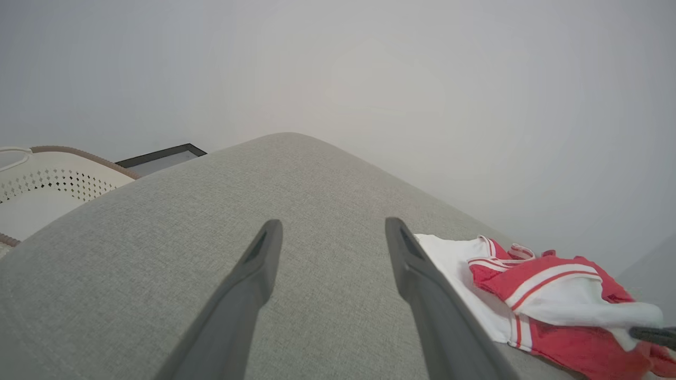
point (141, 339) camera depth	15.6 cm.
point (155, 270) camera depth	19.1 cm.
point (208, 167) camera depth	30.6 cm.
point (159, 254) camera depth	20.1 cm.
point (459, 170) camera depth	60.7 cm.
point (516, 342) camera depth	23.0 cm.
